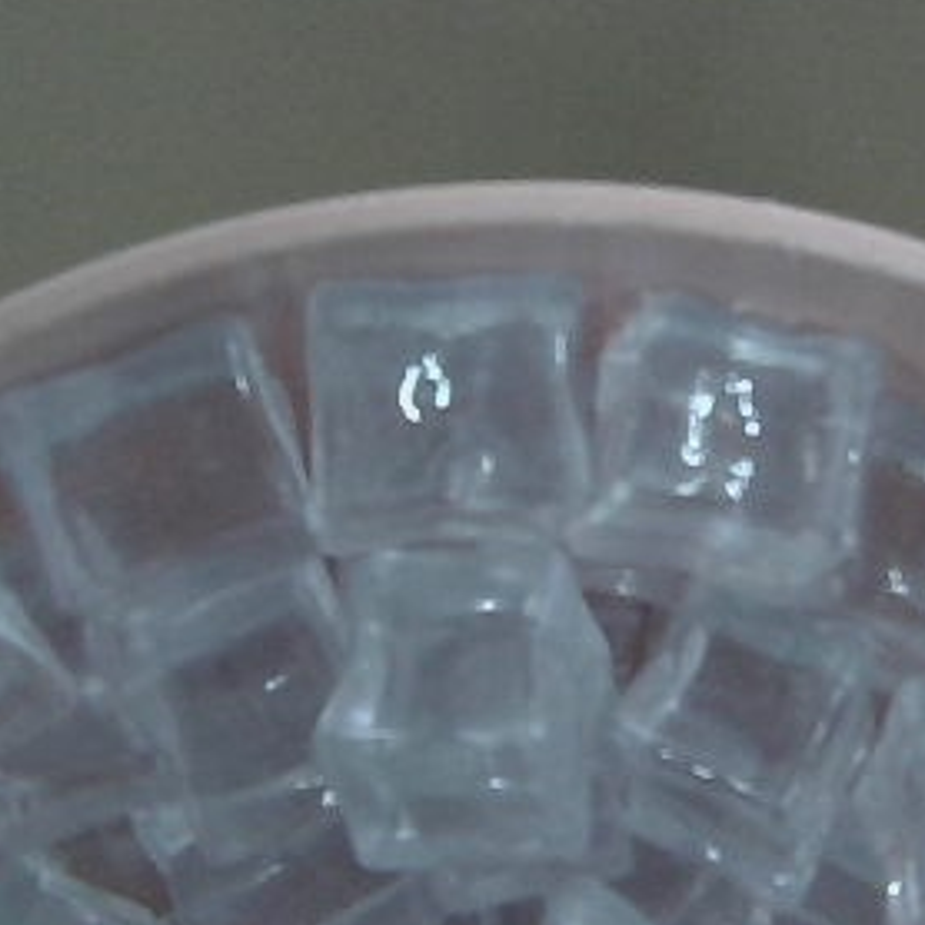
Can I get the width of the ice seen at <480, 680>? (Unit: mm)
~26 millimetres
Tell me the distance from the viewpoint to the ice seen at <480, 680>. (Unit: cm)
~14.1 centimetres
